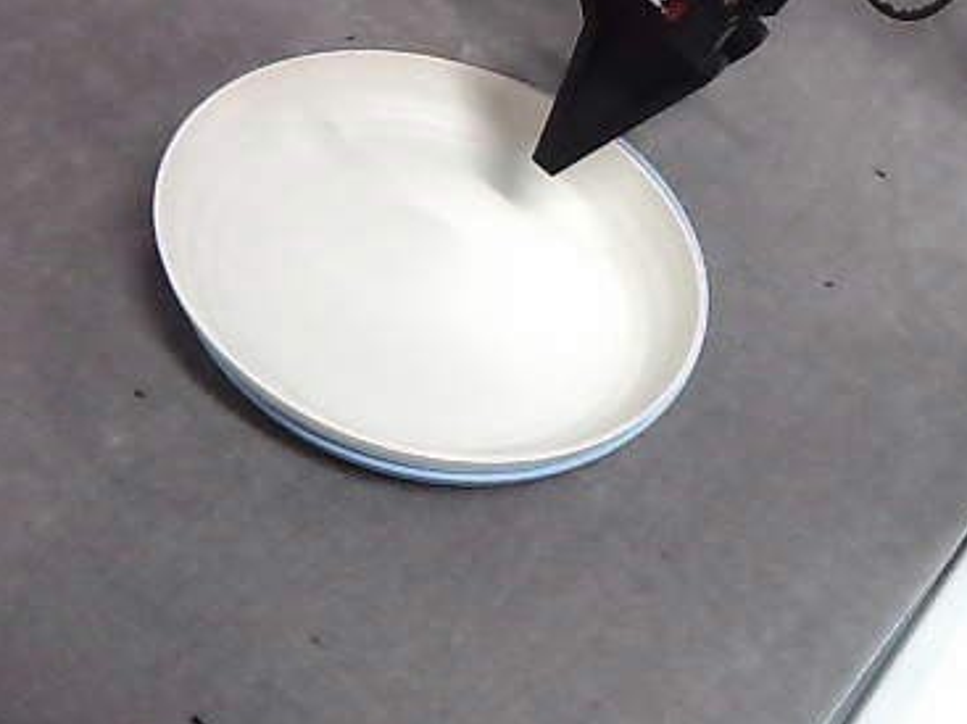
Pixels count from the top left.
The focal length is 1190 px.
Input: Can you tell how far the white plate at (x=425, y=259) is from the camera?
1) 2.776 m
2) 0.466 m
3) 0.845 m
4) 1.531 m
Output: 2
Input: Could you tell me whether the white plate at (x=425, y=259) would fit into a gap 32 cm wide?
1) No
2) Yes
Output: 2
